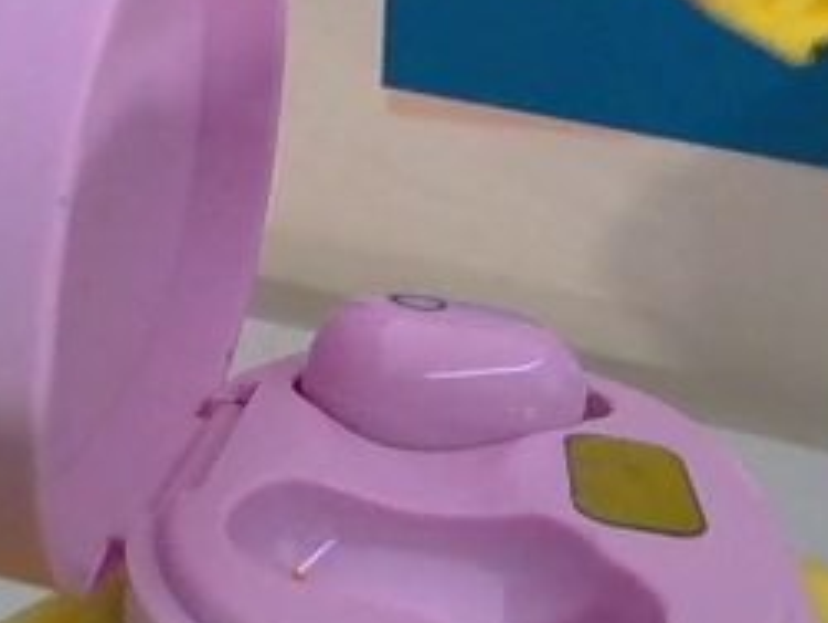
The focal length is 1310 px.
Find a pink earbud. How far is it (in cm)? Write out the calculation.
Location: (418, 369)
Edges: (303, 372), (581, 372)
Apparent size = 581 - 303 = 278 px
True size ≈ 2.0 cm
Depth = focal length · true size / apparent size = 1310 · 2.0 / 278 = 9.4 cm
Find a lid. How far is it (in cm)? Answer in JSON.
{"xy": [28, 253], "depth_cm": 5.9}
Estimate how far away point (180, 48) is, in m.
0.092
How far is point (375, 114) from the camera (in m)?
0.781
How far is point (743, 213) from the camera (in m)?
0.717
